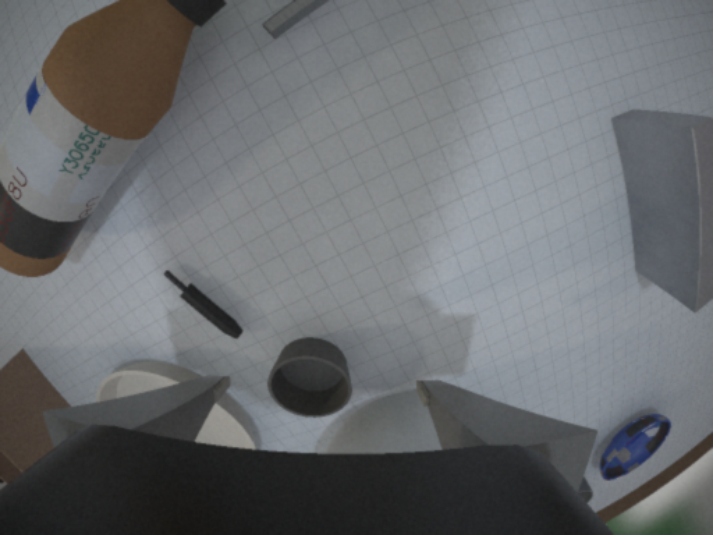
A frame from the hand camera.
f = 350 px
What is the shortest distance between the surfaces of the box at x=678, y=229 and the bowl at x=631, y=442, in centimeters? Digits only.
15.4
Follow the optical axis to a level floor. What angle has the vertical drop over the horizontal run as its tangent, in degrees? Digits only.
67
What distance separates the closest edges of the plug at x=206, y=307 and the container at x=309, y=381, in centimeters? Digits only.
2.3
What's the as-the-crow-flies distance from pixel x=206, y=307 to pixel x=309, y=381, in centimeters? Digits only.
7.2
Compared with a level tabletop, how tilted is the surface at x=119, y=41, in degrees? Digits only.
33
